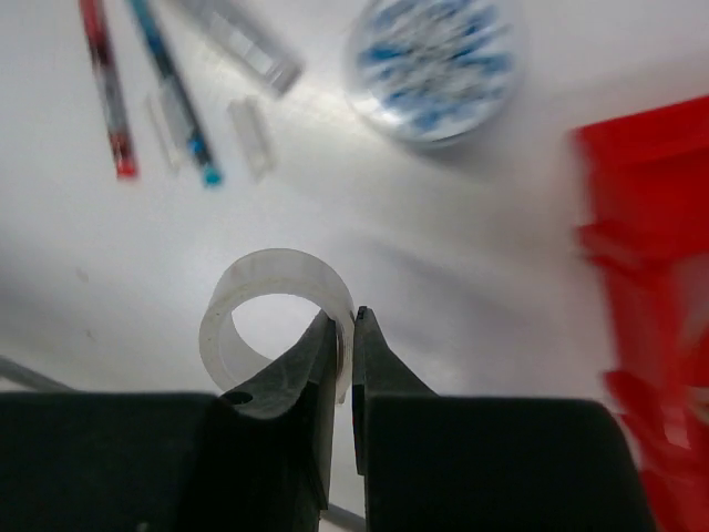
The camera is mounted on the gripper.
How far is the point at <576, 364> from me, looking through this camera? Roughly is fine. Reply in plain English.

Along the camera's viewing axis, the point at <576, 364> is 254mm out.

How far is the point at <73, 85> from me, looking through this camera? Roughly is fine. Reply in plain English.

Along the camera's viewing axis, the point at <73, 85> is 247mm out.

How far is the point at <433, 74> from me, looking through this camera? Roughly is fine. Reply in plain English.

Along the camera's viewing axis, the point at <433, 74> is 163mm out.

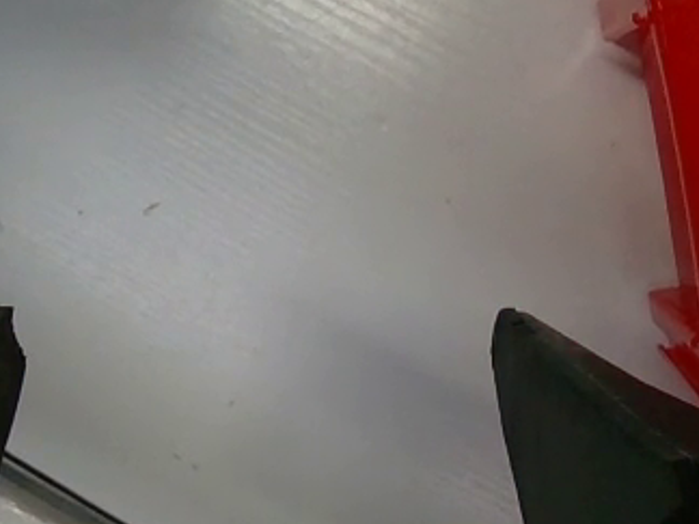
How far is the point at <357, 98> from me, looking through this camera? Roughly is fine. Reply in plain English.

Along the camera's viewing axis, the point at <357, 98> is 269mm out.

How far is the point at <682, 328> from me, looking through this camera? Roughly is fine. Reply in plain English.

Along the camera's viewing axis, the point at <682, 328> is 233mm out.

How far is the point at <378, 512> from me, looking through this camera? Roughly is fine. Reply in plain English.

Along the camera's viewing axis, the point at <378, 512> is 292mm out.

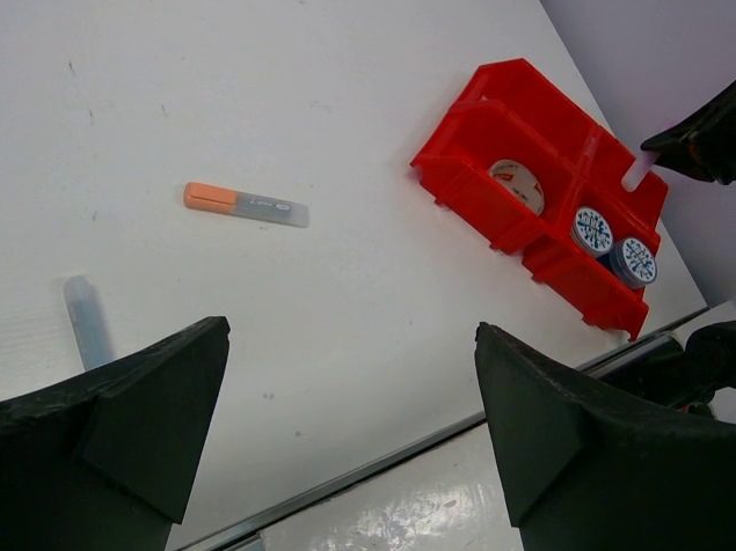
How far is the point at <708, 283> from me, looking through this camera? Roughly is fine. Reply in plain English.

Along the camera's viewing axis, the point at <708, 283> is 759mm out.

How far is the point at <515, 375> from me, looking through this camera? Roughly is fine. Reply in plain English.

Along the camera's viewing axis, the point at <515, 375> is 108mm out.

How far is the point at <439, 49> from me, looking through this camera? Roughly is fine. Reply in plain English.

Along the camera's viewing axis, the point at <439, 49> is 673mm out.

